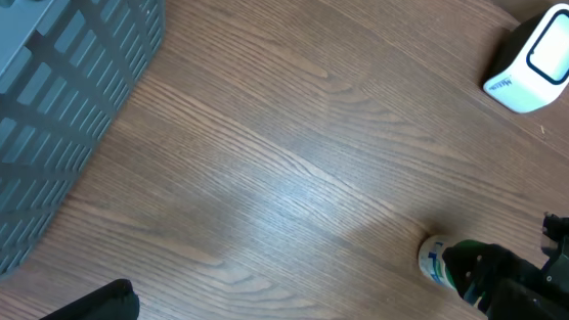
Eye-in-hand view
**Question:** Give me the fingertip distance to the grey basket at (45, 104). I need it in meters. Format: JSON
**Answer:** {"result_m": 0.208}

